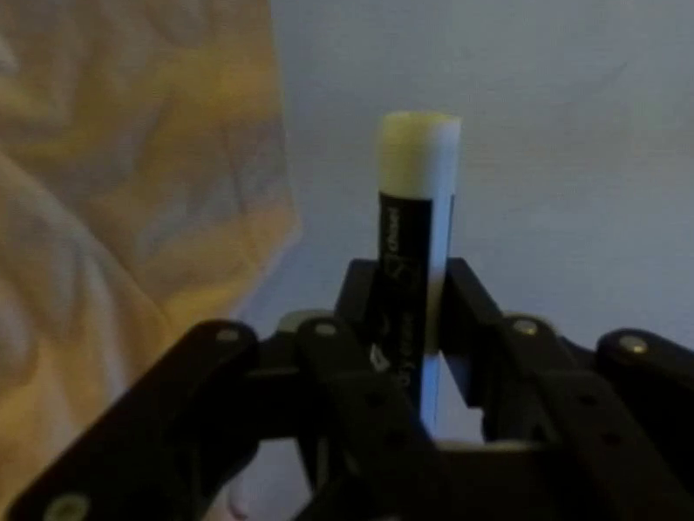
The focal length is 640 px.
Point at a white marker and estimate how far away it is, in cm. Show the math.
Pixel: (418, 135)
Endpoints: (379, 268), (444, 272)
Size in the image = √((444 - 379)² + (272 - 268)²) = 65 px
Actual size ≈ 1.6 cm
Depth = focal length × actual size / size in the image = 640 × 1.6 / 65 = 15.8 cm
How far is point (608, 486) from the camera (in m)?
0.076
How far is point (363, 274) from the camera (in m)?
0.155
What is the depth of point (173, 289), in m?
0.249
